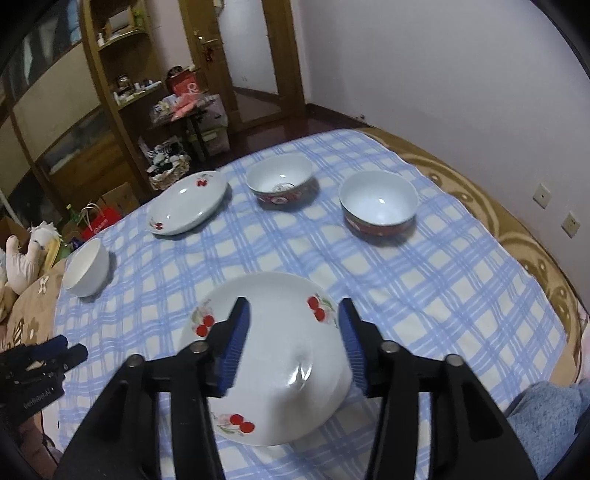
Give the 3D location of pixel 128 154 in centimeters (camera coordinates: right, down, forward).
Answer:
(-100.4, -54.6, 102.2)

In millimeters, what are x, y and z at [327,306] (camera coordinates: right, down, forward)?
(34, 62, 225)

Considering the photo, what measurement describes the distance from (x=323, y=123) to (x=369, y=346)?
82.47 inches

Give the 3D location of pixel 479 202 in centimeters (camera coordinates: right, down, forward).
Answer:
(36.2, -8.4, 33.2)

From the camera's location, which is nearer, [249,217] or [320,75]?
[249,217]

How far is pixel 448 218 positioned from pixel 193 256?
1.321 ft

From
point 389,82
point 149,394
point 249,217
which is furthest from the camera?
point 389,82

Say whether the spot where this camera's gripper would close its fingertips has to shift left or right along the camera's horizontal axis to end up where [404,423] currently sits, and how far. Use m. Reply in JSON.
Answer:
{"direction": "right", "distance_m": 0.028}

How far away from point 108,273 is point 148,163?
1.175 m

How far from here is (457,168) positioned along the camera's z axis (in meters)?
0.958

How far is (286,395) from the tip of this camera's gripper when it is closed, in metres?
0.129

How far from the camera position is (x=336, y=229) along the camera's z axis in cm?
31.5

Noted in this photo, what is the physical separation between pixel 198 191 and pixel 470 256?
1.701 ft

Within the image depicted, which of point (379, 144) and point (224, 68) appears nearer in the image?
point (379, 144)

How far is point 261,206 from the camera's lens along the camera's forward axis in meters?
0.387

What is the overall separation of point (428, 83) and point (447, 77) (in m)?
0.132

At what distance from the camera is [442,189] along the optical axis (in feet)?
1.198

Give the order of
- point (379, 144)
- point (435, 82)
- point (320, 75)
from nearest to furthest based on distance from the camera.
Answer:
1. point (379, 144)
2. point (435, 82)
3. point (320, 75)

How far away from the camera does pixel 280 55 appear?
1.499m

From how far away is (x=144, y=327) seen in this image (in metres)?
0.262

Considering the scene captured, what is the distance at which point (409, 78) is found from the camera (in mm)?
912

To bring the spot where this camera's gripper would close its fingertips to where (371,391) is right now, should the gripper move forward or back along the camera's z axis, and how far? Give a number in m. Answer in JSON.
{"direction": "back", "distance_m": 0.068}

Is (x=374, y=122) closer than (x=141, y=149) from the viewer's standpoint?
No

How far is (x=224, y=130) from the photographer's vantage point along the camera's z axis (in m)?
1.447

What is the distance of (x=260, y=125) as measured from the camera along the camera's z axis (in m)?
1.932

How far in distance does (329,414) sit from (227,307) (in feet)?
0.538

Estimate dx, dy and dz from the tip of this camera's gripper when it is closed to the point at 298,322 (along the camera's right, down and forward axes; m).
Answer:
(0.003, 0.047, 0.109)
